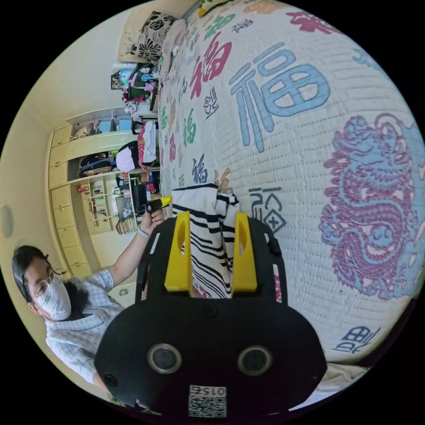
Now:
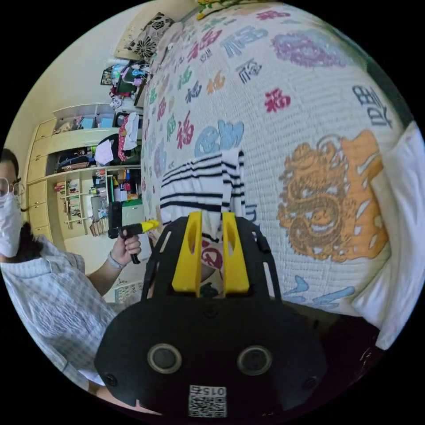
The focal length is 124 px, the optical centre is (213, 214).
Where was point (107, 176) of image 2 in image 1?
[130, 179]
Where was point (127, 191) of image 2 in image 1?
[150, 191]
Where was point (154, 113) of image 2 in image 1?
[166, 145]
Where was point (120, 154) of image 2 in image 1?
[140, 164]
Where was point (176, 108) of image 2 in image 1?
[184, 171]
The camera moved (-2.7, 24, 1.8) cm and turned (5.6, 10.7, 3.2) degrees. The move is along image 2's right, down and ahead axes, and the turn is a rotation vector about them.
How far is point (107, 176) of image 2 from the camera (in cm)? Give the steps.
Match in image 1: (130, 179)
Lens distortion: too large to triangulate
Depth by eye ≈ 136.9 cm
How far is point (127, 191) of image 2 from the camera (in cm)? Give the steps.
Match in image 1: (150, 191)
Lens distortion: too large to triangulate
Depth by eye ≈ 177.1 cm
